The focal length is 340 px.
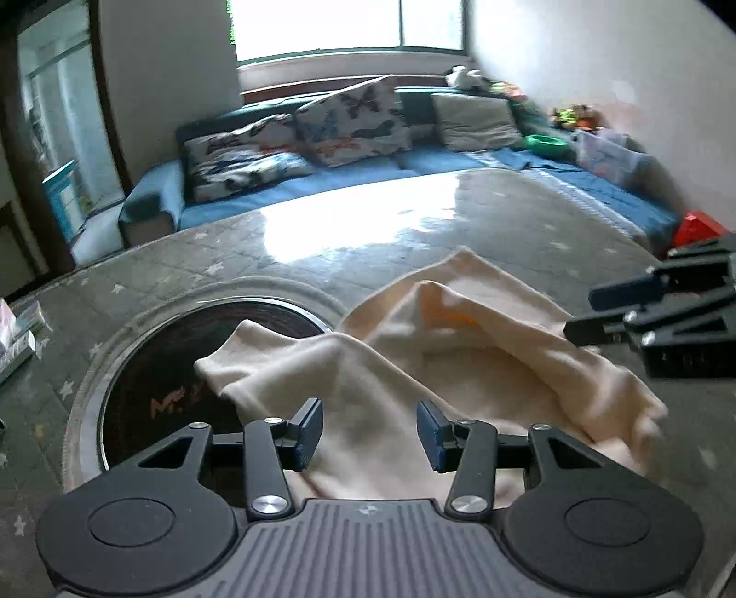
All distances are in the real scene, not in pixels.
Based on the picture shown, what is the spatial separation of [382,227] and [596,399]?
0.331 meters

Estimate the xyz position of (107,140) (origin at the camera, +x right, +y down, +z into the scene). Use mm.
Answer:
(-1528, -1063, 1322)

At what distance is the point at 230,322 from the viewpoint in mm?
317

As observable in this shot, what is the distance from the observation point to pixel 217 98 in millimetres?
1480

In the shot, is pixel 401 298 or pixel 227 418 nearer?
pixel 227 418

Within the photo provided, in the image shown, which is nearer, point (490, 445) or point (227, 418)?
point (490, 445)

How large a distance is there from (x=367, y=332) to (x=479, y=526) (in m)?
0.218

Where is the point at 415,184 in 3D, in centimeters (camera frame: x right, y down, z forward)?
(7.7, -23.7, 54.8)

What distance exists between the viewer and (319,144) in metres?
1.677

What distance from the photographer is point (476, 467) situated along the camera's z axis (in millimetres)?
76

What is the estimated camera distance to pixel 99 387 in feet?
0.834

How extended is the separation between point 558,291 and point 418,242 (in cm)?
17.5

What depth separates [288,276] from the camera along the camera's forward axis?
1.192 ft

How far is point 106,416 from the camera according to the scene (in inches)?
9.12

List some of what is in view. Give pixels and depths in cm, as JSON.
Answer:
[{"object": "blue sofa", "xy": [350, 170], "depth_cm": 156.3}]

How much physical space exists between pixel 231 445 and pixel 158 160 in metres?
2.118

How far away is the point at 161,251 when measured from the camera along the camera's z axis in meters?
0.432

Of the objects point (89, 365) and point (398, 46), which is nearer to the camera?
point (89, 365)
